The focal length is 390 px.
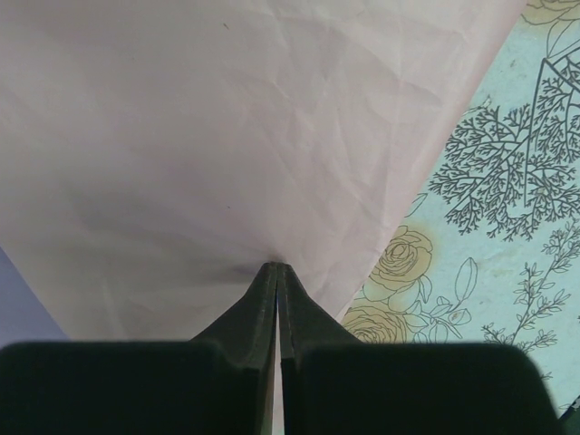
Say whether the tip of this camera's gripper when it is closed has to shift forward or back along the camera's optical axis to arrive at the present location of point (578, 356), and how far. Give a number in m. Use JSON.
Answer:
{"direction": "forward", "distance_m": 0.025}

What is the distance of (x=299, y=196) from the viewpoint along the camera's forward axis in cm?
13.5

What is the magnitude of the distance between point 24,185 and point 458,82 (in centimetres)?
14.5

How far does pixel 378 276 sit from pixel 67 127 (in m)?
0.121

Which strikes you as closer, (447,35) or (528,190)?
(447,35)

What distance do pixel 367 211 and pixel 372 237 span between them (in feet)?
0.037

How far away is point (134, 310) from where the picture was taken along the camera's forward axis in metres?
0.154

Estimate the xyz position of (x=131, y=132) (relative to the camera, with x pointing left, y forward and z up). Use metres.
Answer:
(0.050, 0.122, 0.027)

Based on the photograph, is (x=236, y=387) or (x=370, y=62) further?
(x=370, y=62)

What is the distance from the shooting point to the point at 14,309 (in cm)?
15.8

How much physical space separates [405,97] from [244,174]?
0.057 m

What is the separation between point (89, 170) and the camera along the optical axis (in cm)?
12.7

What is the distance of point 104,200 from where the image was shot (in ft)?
0.435

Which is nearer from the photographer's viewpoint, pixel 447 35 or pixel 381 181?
pixel 447 35

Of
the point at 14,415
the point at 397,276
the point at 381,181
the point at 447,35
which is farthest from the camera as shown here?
the point at 397,276

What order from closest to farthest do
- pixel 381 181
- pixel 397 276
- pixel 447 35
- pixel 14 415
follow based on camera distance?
1. pixel 14 415
2. pixel 447 35
3. pixel 381 181
4. pixel 397 276

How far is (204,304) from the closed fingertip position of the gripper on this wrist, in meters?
0.034

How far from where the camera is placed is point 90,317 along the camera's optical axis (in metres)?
0.155

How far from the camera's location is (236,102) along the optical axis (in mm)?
120

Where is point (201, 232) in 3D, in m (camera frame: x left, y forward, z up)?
(0.032, 0.140, -0.005)

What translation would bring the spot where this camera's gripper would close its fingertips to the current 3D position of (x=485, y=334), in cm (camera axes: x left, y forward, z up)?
(-8.8, 1.9, -3.0)

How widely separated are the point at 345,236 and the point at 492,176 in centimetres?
5.5

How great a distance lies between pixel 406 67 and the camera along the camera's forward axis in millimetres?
116

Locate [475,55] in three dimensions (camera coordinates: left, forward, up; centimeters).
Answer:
(-5.5, 11.6, 4.8)

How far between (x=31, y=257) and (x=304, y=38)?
0.124m

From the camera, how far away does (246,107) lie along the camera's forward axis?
0.395 ft

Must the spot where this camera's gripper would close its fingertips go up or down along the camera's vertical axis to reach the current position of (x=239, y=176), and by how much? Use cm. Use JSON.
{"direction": "up", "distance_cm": 3.4}
